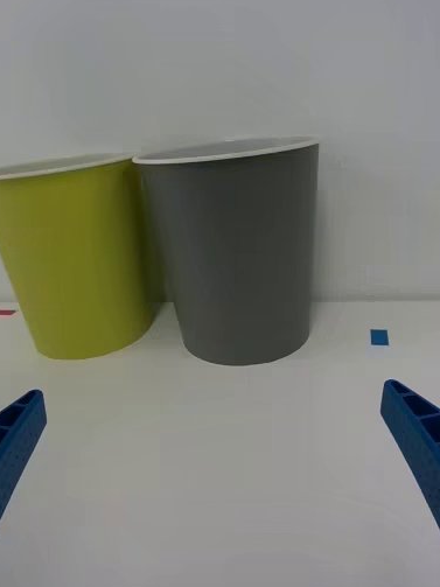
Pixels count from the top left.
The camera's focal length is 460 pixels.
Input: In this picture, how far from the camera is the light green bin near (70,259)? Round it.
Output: 50 cm
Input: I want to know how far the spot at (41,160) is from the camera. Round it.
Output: 64 cm
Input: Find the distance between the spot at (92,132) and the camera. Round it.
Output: 61 cm
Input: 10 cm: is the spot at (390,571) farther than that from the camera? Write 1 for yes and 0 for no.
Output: 1
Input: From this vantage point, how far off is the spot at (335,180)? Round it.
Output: 58 cm
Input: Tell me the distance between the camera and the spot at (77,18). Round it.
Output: 55 cm
